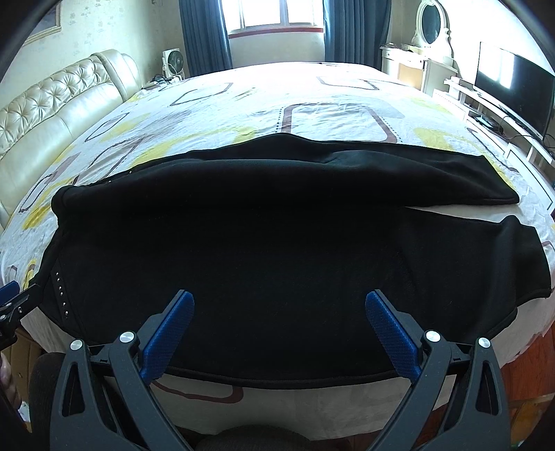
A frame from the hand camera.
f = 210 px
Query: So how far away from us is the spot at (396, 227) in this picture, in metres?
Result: around 0.196 metres
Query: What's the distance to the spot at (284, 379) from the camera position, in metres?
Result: around 0.121 metres
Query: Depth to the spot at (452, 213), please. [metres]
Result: around 0.208 metres
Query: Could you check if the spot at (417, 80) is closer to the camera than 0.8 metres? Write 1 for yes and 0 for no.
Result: 0
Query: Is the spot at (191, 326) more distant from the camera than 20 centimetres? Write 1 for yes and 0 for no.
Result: 0
